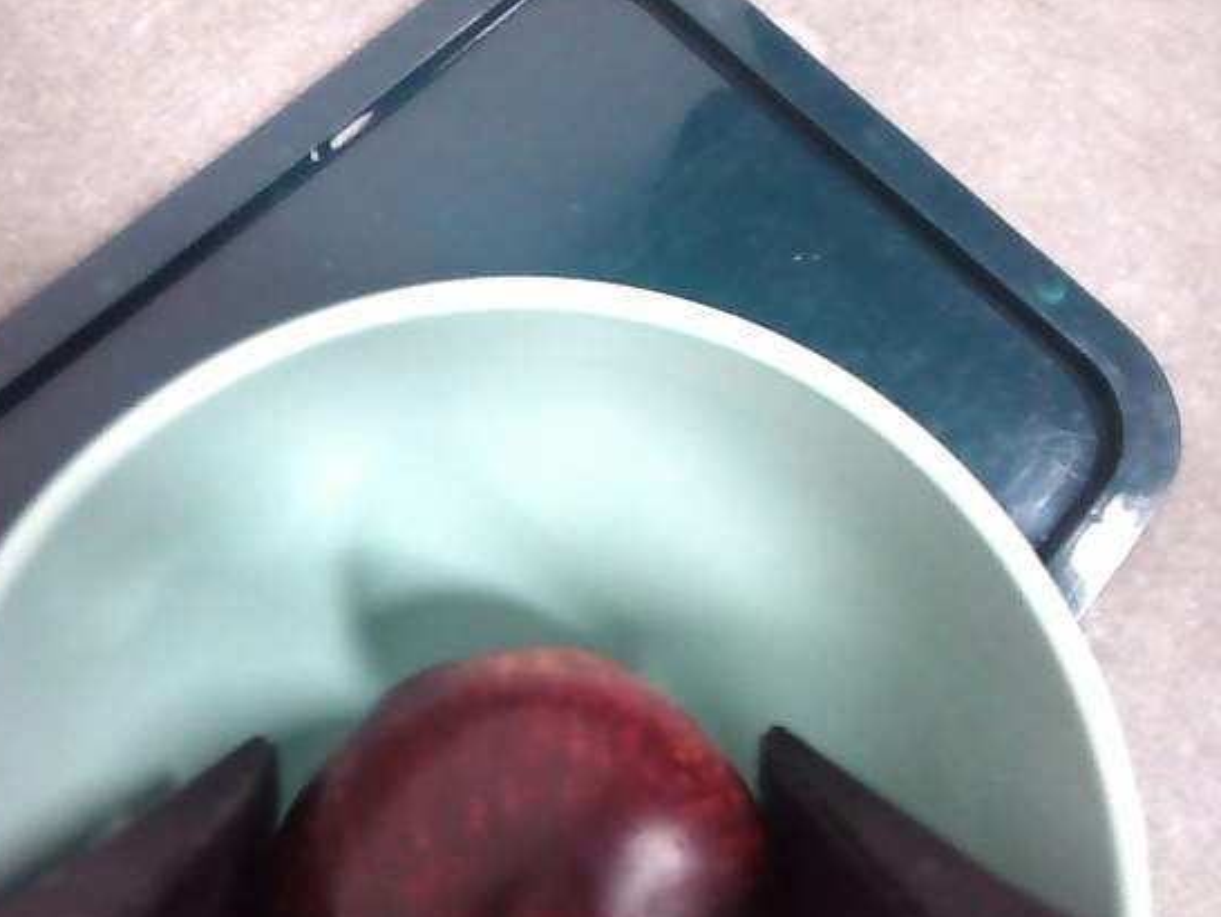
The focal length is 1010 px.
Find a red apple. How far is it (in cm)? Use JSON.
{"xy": [522, 864], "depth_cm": 9.1}
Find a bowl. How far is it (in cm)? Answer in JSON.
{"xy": [403, 481], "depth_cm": 14.6}
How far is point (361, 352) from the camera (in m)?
0.122
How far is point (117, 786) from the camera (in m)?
0.122
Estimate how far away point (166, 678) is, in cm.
12.9
